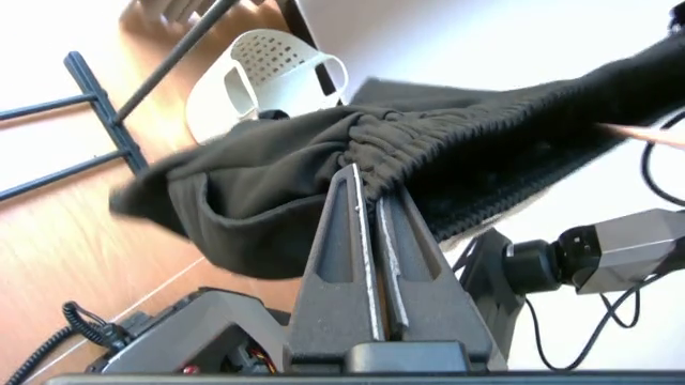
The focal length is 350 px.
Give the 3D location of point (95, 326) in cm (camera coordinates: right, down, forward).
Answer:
(-50.1, 28.3, 71.5)

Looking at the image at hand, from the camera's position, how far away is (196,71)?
1198 millimetres

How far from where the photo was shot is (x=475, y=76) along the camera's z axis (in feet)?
4.259

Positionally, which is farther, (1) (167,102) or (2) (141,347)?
(1) (167,102)

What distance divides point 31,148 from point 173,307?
0.505 meters

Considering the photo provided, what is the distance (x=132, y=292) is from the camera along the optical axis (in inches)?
34.44

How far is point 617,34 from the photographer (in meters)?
1.063

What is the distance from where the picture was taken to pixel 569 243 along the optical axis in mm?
537

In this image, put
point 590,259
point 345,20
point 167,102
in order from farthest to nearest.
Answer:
point 345,20, point 167,102, point 590,259

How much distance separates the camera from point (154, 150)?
1.016 m

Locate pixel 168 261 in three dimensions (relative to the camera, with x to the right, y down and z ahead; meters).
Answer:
(-0.469, 0.196, 0.962)

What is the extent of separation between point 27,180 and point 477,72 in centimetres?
139.2

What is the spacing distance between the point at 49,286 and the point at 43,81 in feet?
1.644

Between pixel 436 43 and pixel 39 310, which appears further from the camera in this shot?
pixel 436 43

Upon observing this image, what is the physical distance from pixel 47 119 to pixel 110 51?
10.94 inches

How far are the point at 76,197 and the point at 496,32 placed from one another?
4.552 ft

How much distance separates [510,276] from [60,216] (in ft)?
3.180

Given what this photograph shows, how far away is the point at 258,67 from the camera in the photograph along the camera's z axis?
1.187m

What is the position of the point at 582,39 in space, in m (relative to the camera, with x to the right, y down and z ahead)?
(0.792, -0.490, 1.108)

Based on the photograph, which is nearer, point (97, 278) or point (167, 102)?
point (97, 278)

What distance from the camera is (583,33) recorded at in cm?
110.3

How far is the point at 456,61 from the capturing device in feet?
4.325

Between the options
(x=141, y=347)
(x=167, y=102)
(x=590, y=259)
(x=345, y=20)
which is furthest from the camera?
(x=345, y=20)
